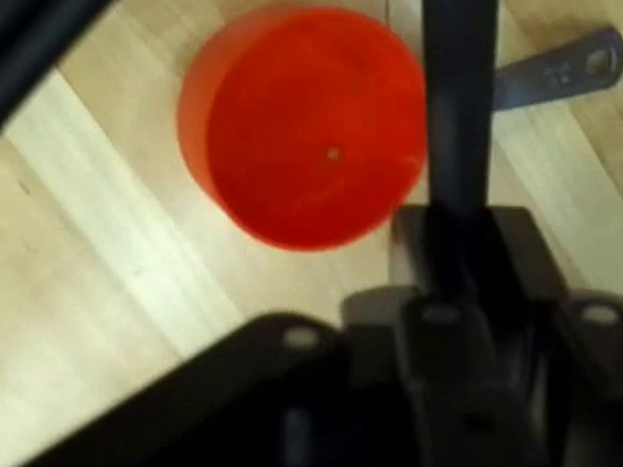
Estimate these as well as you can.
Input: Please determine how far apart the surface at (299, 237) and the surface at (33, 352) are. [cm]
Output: Approx. 10.6 cm
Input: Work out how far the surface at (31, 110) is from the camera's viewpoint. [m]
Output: Approx. 0.313 m
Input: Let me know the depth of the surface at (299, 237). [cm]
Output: Approx. 30.3 cm
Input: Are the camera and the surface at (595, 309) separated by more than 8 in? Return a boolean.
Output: False
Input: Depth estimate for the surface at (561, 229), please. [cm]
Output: Approx. 35.1 cm
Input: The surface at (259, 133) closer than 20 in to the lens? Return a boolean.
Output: True
